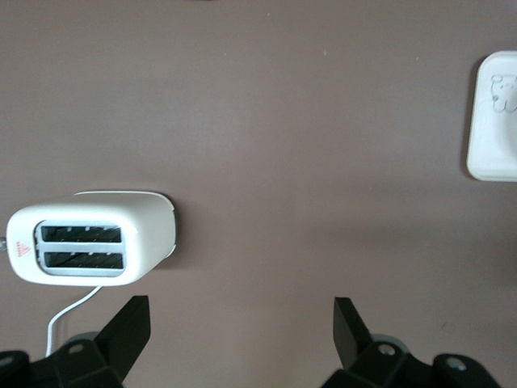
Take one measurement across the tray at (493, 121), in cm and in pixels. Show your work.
True span ≈ 22.2 cm
Edge pixels: (491, 54), (491, 181)
Span in pixels = 181 - 54 = 127 px
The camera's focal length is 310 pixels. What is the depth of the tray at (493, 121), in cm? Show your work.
Distance = focal length × true span / span in pixels = 310 × 22.2 / 127 = 54.2 cm
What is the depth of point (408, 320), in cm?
61.2
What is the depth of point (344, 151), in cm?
57.8
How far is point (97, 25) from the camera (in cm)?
57.4
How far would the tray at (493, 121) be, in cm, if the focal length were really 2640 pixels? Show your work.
Distance = focal length × true span / span in pixels = 2640 × 22.2 / 127 = 461.5 cm
